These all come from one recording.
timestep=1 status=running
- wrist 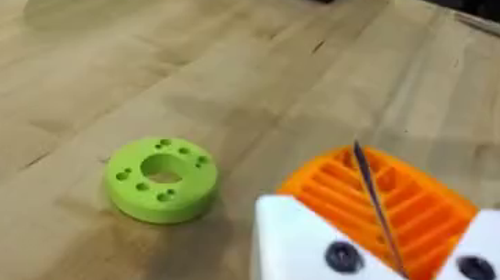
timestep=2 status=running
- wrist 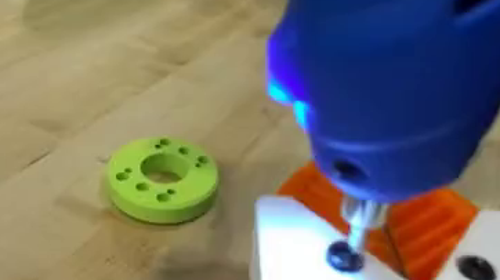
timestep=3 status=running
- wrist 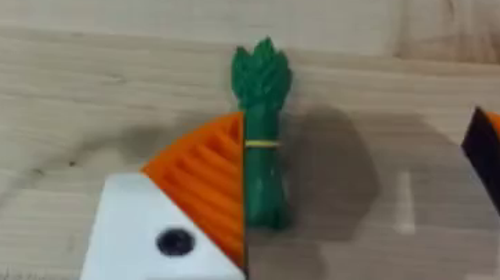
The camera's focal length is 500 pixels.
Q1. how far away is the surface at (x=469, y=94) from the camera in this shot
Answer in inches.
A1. ~7.3 inches

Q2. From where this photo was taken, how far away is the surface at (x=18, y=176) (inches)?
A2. ~7.4 inches

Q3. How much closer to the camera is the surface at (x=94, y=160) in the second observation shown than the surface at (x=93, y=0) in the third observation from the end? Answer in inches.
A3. 10.6 inches

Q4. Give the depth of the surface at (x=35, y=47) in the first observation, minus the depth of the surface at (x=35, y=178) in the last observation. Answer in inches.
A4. 14.9 inches

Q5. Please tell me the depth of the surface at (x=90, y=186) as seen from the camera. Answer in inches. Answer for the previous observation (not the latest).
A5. ~15.9 inches

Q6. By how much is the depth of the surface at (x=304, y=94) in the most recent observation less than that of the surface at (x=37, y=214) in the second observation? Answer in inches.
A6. 7.2 inches

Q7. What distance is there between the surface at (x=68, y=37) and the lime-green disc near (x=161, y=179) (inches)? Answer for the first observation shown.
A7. ~11.1 inches

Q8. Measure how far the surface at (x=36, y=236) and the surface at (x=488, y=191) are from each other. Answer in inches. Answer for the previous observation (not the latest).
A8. ~15.8 inches

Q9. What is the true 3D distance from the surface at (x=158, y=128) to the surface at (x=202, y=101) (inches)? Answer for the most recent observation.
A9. ~0.8 inches

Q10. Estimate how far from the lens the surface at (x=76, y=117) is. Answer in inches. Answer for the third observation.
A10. ~7.4 inches

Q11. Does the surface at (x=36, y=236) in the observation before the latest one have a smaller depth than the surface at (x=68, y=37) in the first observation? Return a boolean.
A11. True

